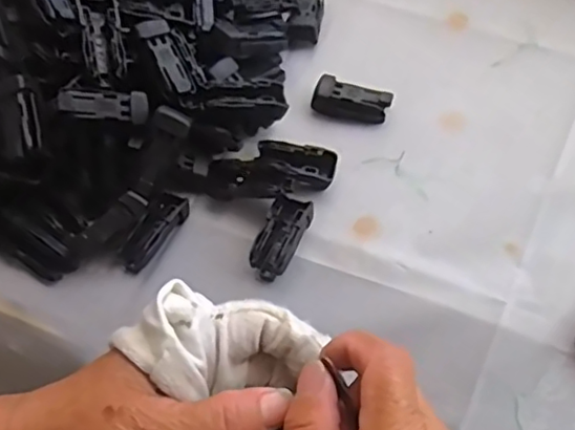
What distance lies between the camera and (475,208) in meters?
0.360

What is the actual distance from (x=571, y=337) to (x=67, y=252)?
0.268m

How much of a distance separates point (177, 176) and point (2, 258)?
107 mm

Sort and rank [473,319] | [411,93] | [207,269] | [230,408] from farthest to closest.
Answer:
[411,93] → [207,269] → [473,319] → [230,408]

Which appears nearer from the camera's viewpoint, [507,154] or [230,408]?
[230,408]

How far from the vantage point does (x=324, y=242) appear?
0.353 meters

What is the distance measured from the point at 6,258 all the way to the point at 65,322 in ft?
0.183

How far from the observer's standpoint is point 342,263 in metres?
0.346

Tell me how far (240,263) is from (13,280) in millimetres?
125

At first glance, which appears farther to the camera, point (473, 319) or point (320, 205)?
point (320, 205)

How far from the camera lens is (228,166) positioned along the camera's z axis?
1.204 feet

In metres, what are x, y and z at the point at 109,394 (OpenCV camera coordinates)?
(-0.069, 0.070, 0.247)

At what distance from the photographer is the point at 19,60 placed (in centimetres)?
38.4

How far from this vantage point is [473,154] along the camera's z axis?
38.1 centimetres

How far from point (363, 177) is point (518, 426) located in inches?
6.47

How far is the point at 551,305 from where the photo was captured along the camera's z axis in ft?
1.044

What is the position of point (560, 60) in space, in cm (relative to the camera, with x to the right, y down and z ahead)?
(17.6, -9.8, 40.9)

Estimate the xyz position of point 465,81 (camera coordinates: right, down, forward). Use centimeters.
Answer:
(11.4, -8.4, 41.0)

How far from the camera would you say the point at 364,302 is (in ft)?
1.105

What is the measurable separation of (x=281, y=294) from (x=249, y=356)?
0.244 ft

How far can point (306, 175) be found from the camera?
366 millimetres

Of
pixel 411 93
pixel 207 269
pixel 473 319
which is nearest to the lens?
pixel 473 319

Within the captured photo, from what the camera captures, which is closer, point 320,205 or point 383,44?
point 320,205
